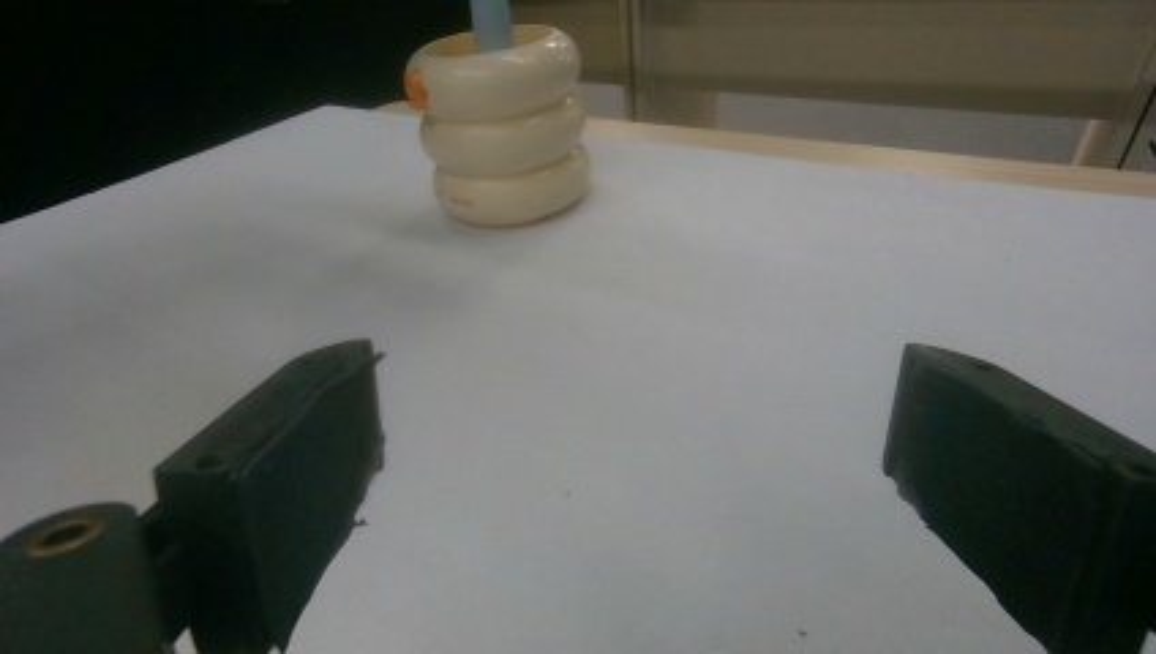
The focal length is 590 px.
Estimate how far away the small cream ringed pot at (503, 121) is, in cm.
32.6
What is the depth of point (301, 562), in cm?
6.8
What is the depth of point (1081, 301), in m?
0.258
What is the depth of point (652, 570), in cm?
17.8
